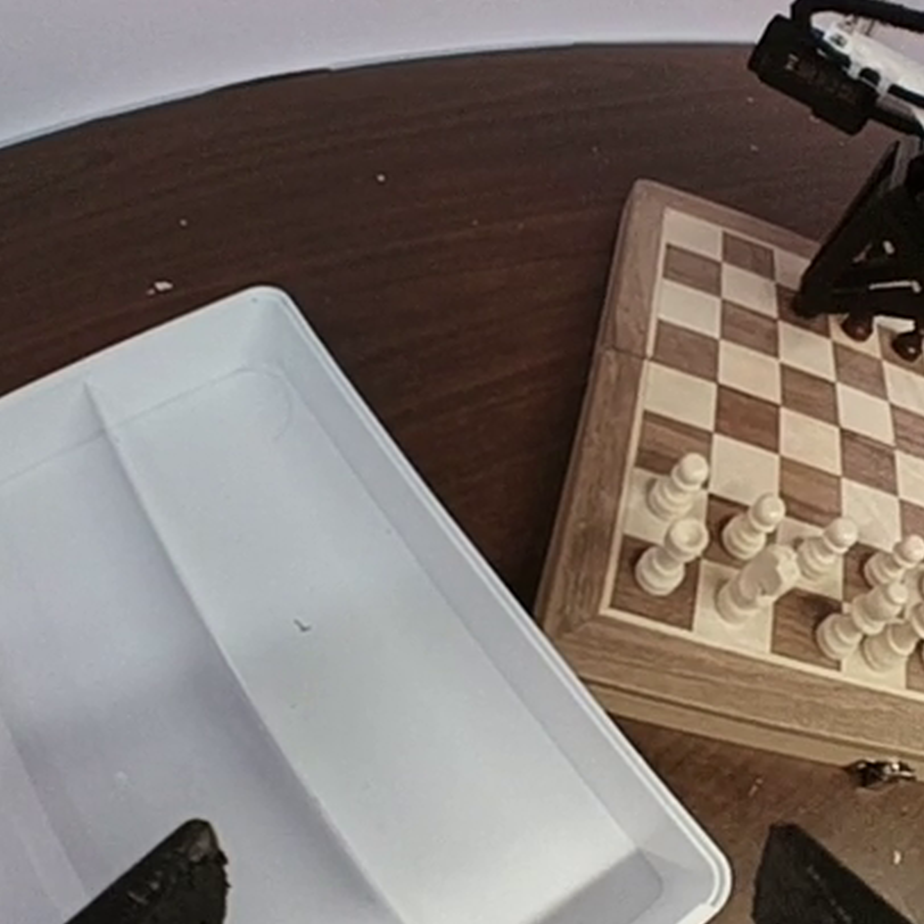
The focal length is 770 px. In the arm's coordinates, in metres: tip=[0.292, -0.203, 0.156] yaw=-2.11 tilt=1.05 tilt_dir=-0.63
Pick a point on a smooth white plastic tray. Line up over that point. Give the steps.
Smooth white plastic tray: at (194, 597)
Where the gripper would land: (413, 914)
Error right in the picture ≈ -0.081 m
Error up in the picture ≈ 0.098 m
Picture right, in the arm's axes = (cos(yaw), sin(yaw)) = (cos(-2.11), sin(-2.11)) = (-0.513, -0.858)
Picture up, in the arm's axes = (-sin(yaw), cos(yaw)) = (0.858, -0.513)
Move = error right × picture right + error up × picture up = -0.081 × (-0.513, -0.858) + 0.098 × (0.858, -0.513) = (0.126, 0.019) m
Target = tip + move = (0.292, -0.203) + (0.126, 0.019) = (0.418, -0.184) m
Distance to move = √(0.126² + 0.019²) = 0.127 m
Lined up before the move (within 0.02 m)? 0.127 ≥ 0.02, so no
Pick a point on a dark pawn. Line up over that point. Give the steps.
Dark pawn: at (852, 324)
Where the gripper would land: (413, 914)
Error right in the picture ≈ 0.202 m
Error up in the picture ≈ 0.257 m
Picture right, in the arm's axes = (cos(yaw), sin(yaw)) = (cos(-2.11), sin(-2.11)) = (-0.513, -0.858)
Picture up, in the arm's axes = (-sin(yaw), cos(yaw)) = (0.858, -0.513)
Move = error right × picture right + error up × picture up = 0.202 × (-0.513, -0.858) + 0.257 × (0.858, -0.513) = (0.117, -0.305) m
Target = tip + move = (0.292, -0.203) + (0.117, -0.305) = (0.409, -0.508) m
Distance to move = √(0.117² + (-0.305)²) = 0.327 m
Lined up before the move (within 0.02 m)? 0.327 ≥ 0.02, so no
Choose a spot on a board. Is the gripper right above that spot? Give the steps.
Board: at (806, 415)
Where the gripper would land: (413, 914)
Error right in the picture ≈ 0.160 m
Error up in the picture ≈ 0.197 m
Picture right, in the arm's axes = (cos(yaw), sin(yaw)) = (cos(-2.11), sin(-2.11)) = (-0.513, -0.858)
Picture up, in the arm's axes = (-sin(yaw), cos(yaw)) = (0.858, -0.513)
Move = error right × picture right + error up × picture up = 0.160 × (-0.513, -0.858) + 0.197 × (0.858, -0.513) = (0.087, -0.238) m
Target = tip + move = (0.292, -0.203) + (0.087, -0.238) = (0.379, -0.441) m
Distance to move = √(0.087² + (-0.238)²) = 0.253 m
Lined up (within 0.02 m)? 0.253 ≥ 0.02, so no
